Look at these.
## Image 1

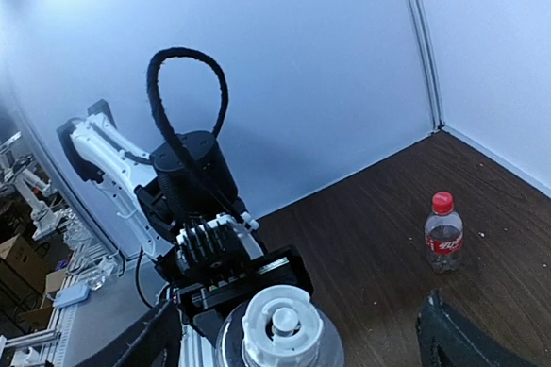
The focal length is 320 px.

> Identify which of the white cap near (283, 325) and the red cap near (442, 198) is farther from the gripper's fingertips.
the red cap
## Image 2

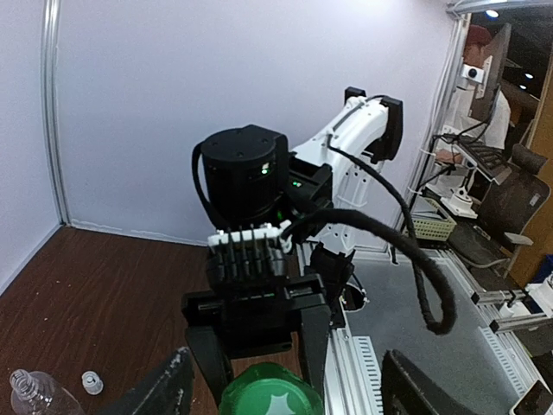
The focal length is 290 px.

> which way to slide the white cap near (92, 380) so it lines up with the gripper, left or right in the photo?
right
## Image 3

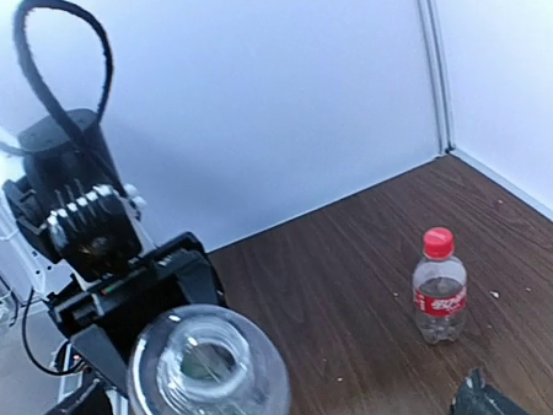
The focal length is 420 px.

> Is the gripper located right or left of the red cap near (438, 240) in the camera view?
left
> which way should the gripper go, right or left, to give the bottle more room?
left
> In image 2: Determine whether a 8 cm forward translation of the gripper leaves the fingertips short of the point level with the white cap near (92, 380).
yes
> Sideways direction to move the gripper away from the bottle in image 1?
left
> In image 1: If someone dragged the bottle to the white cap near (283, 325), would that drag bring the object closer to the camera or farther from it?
closer
